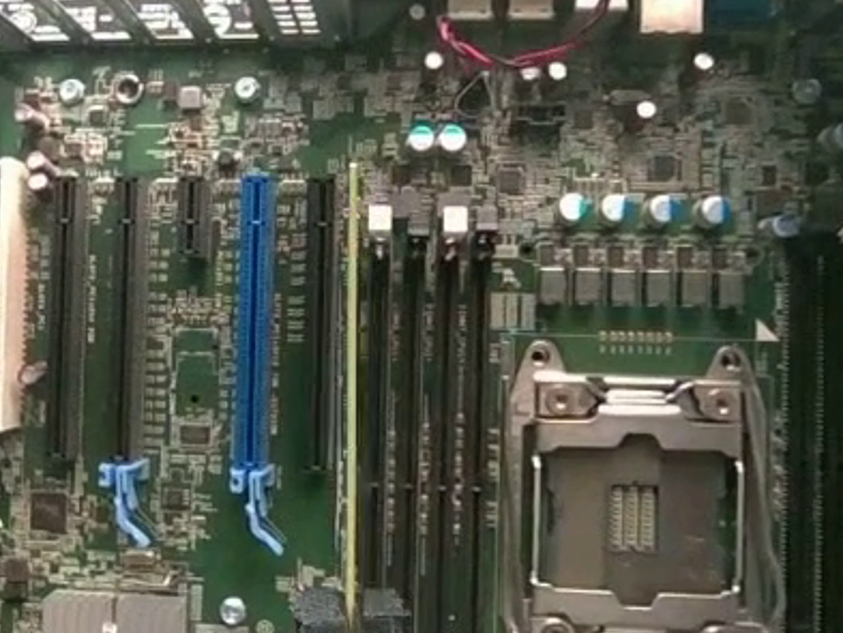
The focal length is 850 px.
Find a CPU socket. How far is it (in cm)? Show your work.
Pixel: (631, 541)
Opposite edges: (520, 518), (743, 518)
Size in pixels = 743 - 520 = 223 px
Real size ≈ 6.6 cm
Distance from the camera = focal length × real size / size in pixels = 850 × 6.6 / 223 = 25.2 cm
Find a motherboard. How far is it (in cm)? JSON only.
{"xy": [558, 355], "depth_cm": 25.9}
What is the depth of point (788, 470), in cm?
25.1
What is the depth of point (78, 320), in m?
0.27
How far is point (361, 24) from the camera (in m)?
0.27
